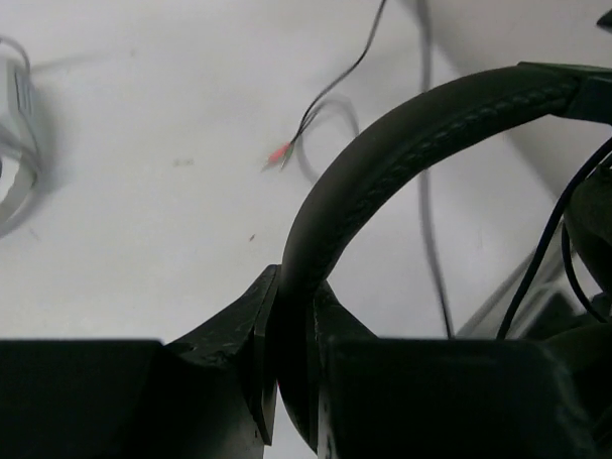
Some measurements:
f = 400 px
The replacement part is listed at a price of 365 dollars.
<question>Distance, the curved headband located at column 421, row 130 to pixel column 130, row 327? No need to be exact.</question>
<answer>395 millimeters</answer>
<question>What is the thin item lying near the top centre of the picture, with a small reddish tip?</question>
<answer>It is a thin, dark wire or cable with a reddish end.</answer>
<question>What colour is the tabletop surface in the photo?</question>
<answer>The tabletop surface is white.</answer>
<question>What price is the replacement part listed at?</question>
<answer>The replacement part is listed at 365 dollars.</answer>
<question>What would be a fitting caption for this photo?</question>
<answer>A robot gripper holds a pair of headphones by the headband above a table with loose wires.</answer>
